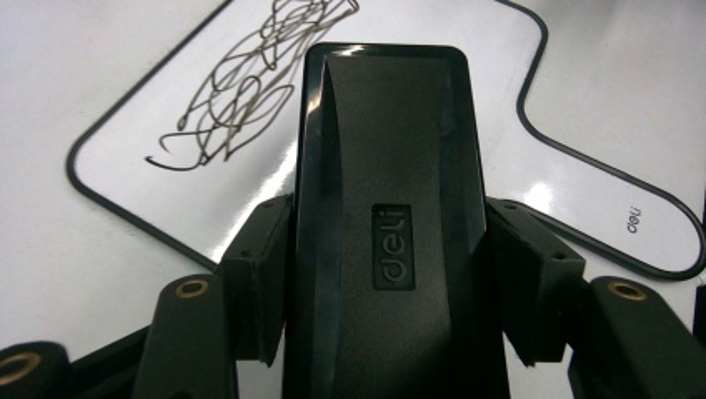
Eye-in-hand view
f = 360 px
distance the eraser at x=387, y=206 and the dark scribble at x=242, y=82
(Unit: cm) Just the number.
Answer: 12.4
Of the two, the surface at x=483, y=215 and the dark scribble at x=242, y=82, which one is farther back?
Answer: dark scribble at x=242, y=82
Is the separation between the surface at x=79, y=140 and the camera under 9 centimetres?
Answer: nope
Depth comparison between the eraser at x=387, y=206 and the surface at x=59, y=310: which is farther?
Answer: surface at x=59, y=310
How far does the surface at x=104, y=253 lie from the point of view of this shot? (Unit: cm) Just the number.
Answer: 13.8
